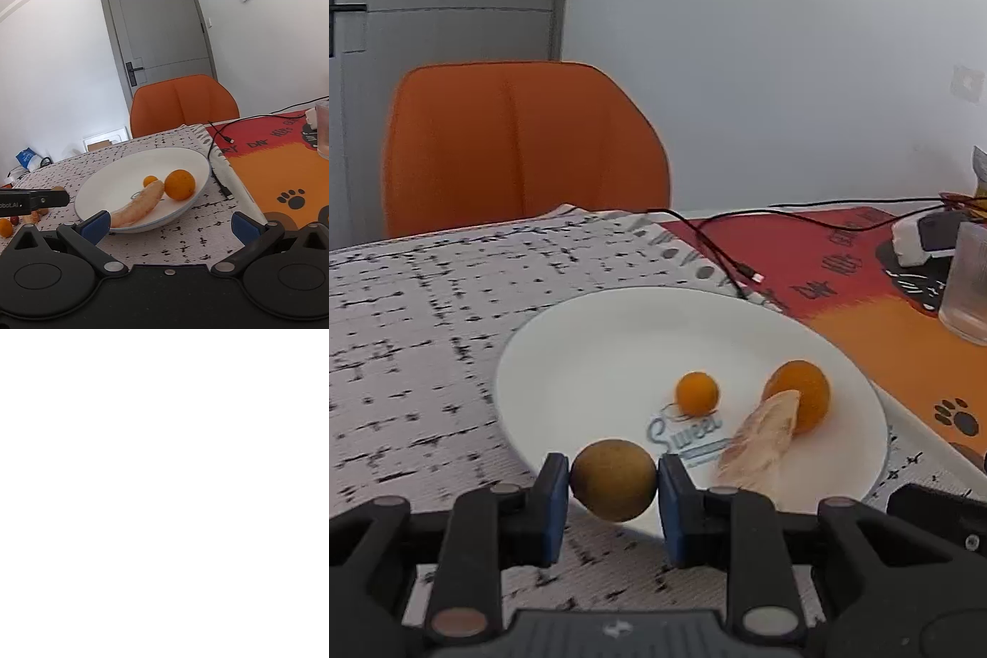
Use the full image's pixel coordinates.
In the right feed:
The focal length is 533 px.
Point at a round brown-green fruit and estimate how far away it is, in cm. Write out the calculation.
Location: (612, 479)
Endpoints: (613, 439), (613, 522)
Span in the image = 522 − 439 = 83 px
Actual span ≈ 2.3 cm
Distance = focal length × actual span ÷ span in the image = 533 × 2.3 ÷ 83 = 14.8 cm
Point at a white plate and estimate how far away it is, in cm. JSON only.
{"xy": [565, 357], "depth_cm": 30.1}
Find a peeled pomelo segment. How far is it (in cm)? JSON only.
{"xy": [757, 441], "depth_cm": 23.9}
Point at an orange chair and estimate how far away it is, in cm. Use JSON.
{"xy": [522, 144], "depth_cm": 77.8}
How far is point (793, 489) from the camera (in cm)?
23.8
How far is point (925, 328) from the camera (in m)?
0.444
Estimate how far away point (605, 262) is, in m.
0.462
